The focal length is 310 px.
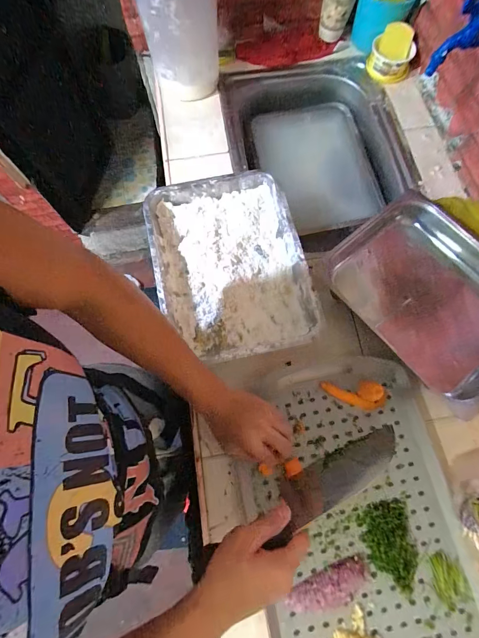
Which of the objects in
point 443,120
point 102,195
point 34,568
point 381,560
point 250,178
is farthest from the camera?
point 102,195

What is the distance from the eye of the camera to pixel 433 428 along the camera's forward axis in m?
0.509

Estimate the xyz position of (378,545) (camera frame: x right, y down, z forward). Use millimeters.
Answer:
(200, 326, 449)

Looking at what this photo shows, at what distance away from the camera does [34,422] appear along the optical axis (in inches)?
9.50

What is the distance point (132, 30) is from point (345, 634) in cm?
117.4

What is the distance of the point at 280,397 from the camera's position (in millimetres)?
523

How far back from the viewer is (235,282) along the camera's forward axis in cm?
57.0

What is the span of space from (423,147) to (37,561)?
0.914 meters

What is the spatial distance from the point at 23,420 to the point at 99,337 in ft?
0.488

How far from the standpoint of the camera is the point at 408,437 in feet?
1.653

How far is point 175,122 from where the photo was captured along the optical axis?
699 millimetres

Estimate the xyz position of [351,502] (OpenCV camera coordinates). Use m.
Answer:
(0.169, 0.278, 0.473)

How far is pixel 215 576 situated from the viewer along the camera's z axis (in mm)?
311

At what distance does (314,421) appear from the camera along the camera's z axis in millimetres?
514

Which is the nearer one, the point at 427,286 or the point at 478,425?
the point at 478,425

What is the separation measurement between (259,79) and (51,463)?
924mm

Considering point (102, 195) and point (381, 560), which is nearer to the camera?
point (381, 560)

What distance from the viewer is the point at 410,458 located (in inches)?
19.37

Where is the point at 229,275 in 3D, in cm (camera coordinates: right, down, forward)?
(-1.9, -8.0, 57.0)

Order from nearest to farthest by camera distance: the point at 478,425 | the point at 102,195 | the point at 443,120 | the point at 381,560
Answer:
the point at 381,560 → the point at 478,425 → the point at 443,120 → the point at 102,195

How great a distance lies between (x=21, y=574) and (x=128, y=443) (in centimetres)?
19.2

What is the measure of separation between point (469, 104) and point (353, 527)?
0.813 metres

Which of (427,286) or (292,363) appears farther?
(427,286)
